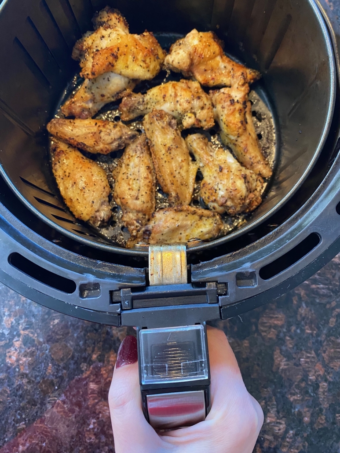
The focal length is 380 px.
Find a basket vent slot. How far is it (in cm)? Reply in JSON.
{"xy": [42, 274], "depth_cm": 21.0}
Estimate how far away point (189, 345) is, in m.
0.180
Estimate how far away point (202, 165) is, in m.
0.285
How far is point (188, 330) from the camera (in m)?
0.180
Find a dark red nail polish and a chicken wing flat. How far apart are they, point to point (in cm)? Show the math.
Dark red nail polish: at (127, 352), depth ≈ 21.5 cm
Chicken wing flat: at (135, 186), depth ≈ 27.6 cm
Offset across the image ≈ 10.2 cm
Depth offset = 27.6 − 21.5 = 6.1 cm
Distance = √(offset across the image² + depth offset²) = √(10.2² + 6.1²) = 11.9 cm
